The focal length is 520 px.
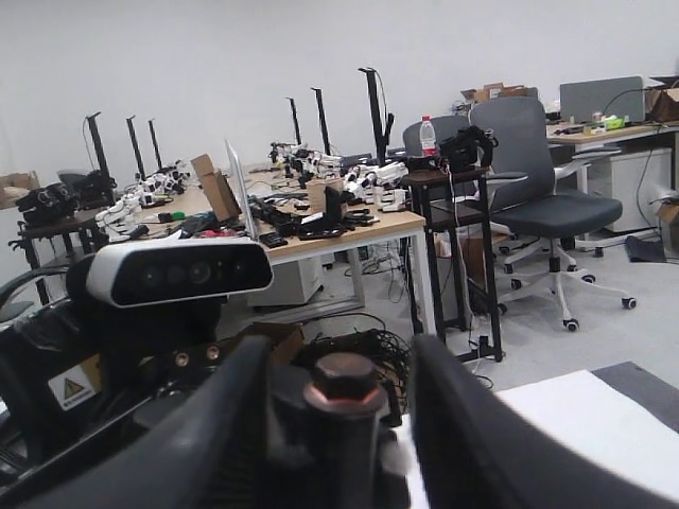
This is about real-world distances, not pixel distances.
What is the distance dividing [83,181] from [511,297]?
248.4 centimetres

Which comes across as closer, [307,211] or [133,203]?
[307,211]

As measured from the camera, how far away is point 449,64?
455.5 centimetres

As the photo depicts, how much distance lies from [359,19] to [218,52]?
118.6cm

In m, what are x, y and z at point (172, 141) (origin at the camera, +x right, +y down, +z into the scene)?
(-1.342, -0.717, 4.204)

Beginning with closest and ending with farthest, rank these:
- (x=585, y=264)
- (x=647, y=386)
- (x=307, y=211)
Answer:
(x=647, y=386) < (x=307, y=211) < (x=585, y=264)

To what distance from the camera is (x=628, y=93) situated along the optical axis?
339.6 centimetres

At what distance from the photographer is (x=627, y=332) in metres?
2.292

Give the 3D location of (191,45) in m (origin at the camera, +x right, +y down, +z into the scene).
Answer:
(-1.156, -1.451, 4.101)

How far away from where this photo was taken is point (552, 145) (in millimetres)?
3258

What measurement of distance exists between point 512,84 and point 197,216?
3.447 meters

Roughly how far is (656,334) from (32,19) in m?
4.388

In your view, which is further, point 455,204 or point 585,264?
point 585,264

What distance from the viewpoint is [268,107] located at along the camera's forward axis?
4325 mm

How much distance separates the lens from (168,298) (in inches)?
8.77

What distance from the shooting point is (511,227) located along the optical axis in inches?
99.19

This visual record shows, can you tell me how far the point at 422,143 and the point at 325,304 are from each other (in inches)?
50.12

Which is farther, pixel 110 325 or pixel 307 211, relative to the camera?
pixel 307 211

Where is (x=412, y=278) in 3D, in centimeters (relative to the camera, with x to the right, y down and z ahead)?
(32.8, 21.5, 235.9)

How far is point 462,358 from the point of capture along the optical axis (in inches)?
89.67

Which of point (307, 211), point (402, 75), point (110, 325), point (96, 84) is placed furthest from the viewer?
point (402, 75)

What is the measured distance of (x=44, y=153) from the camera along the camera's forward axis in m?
4.007

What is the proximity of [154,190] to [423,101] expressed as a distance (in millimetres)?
2532
